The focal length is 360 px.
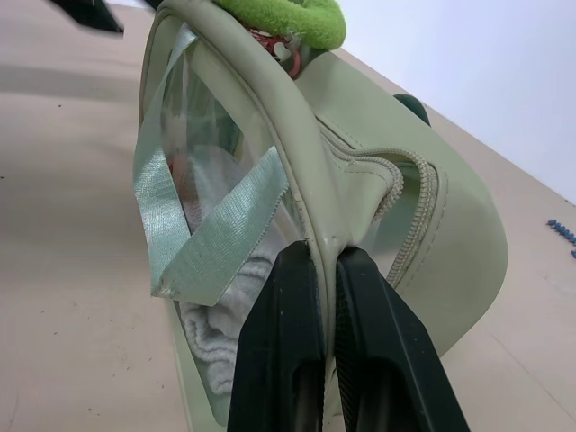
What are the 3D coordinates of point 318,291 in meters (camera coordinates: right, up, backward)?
(0.007, -0.015, -0.070)

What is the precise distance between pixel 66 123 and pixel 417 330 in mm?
348

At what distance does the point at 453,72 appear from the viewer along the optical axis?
66.5 cm

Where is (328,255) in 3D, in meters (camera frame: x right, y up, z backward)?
(0.010, -0.009, -0.078)

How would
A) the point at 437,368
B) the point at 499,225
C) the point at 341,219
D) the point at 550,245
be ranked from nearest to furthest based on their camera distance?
the point at 437,368, the point at 341,219, the point at 499,225, the point at 550,245

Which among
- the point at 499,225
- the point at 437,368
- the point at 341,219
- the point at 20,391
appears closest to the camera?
the point at 437,368

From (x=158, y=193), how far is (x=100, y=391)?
103 millimetres

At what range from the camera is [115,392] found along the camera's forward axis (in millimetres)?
174

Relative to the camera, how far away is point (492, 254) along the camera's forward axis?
120 millimetres

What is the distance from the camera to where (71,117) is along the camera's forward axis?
1.064ft

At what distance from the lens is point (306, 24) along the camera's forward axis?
0.573 ft

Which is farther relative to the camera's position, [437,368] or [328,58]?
[328,58]

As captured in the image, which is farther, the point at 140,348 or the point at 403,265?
the point at 140,348

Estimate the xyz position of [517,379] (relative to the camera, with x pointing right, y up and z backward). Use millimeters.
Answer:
(162, -113, -243)

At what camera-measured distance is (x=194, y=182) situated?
19.3 cm

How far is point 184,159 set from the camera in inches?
7.74

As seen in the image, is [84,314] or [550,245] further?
[550,245]

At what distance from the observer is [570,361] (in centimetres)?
26.9

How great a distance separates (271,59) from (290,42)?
6.3 centimetres

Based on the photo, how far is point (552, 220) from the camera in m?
0.454

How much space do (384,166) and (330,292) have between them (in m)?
0.049

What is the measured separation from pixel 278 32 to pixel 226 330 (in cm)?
14.9

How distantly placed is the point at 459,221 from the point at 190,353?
6.14 inches
